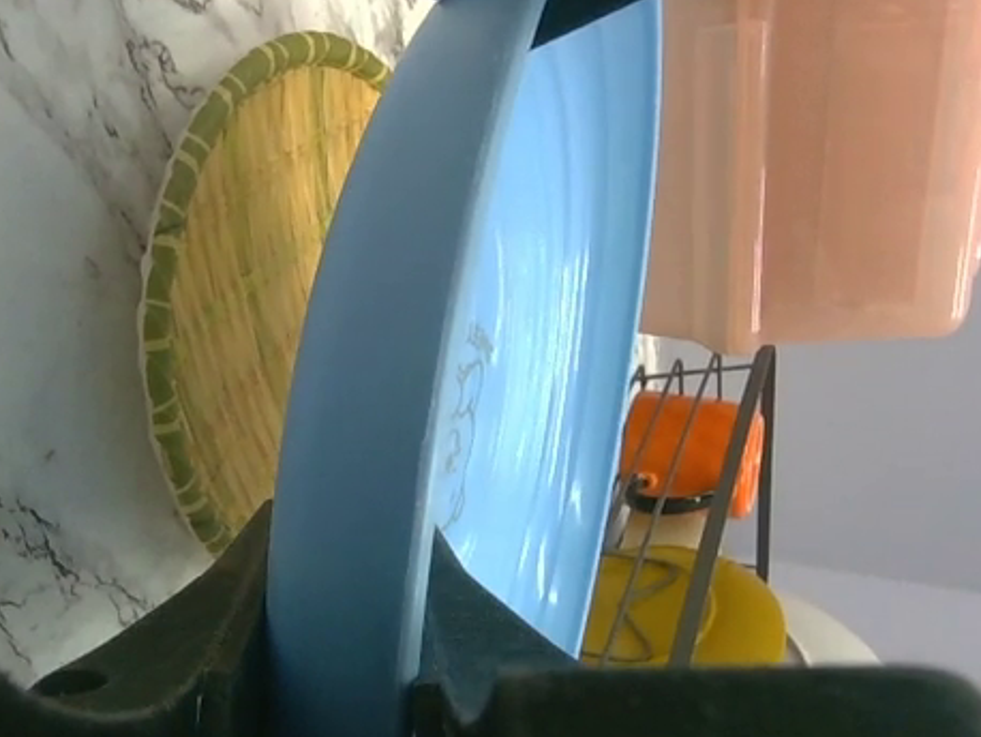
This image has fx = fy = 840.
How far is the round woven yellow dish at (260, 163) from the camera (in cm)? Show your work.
Real span: about 13.5 cm
Edge pixels: (174, 493), (303, 32)
Span in pixels = sqrt((303 - 174)^2 + (493 - 32)^2) = 479 px
Depth = focal length * real span / span in pixels = 840 * 13.5 / 479 = 23.7 cm
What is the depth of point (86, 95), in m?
0.205
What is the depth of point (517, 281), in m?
0.196
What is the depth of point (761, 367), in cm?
57.2
